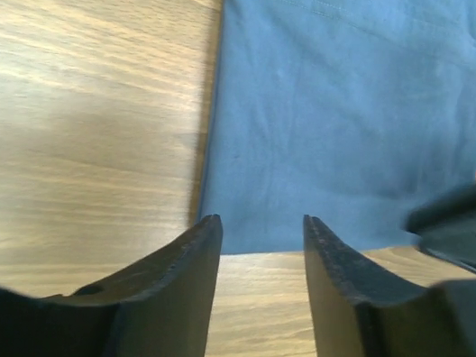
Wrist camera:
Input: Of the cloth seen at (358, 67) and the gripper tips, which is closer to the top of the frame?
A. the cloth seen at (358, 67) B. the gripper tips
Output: A
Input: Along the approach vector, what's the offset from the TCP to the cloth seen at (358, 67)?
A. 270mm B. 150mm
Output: B
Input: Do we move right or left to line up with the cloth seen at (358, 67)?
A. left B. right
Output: B
